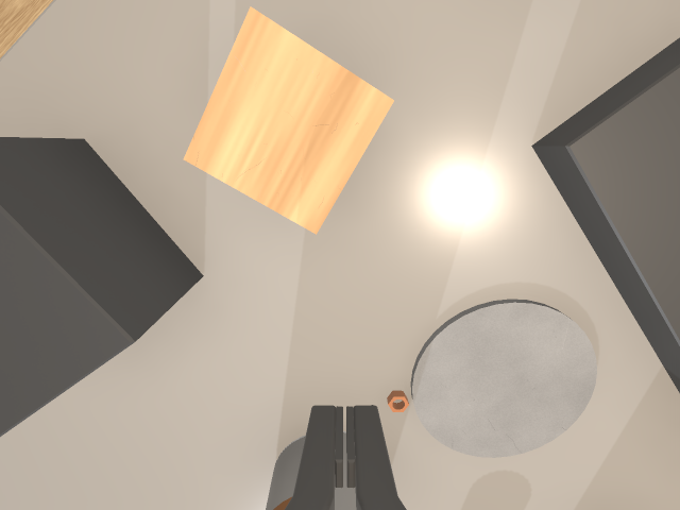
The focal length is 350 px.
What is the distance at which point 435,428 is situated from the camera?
19.0cm

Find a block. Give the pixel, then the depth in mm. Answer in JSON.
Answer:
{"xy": [286, 123], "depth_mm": 105}

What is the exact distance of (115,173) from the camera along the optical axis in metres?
0.154

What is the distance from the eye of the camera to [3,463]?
0.203 metres

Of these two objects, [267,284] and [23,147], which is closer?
[23,147]

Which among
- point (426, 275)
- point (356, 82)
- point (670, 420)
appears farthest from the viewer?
point (670, 420)

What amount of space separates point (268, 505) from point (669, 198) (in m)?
0.216

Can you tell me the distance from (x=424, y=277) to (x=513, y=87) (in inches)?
3.48

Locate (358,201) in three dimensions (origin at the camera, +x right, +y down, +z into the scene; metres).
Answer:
(0.008, -0.024, 0.158)

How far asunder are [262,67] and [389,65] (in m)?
0.063

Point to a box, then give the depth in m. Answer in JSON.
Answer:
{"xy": [73, 270], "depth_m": 0.107}

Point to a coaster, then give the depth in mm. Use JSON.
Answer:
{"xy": [503, 378], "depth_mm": 181}

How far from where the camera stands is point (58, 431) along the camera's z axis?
0.196 m

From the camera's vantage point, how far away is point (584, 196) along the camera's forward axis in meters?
0.139

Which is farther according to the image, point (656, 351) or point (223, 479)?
point (223, 479)

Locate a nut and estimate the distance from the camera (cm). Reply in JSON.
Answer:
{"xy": [397, 406], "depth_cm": 18.8}

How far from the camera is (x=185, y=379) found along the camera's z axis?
0.610 feet

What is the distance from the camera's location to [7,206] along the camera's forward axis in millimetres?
101

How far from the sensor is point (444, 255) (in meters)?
0.166

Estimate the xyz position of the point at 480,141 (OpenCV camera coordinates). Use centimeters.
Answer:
(6.0, -4.8, 15.0)

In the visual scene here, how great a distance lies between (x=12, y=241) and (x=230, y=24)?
0.348 ft
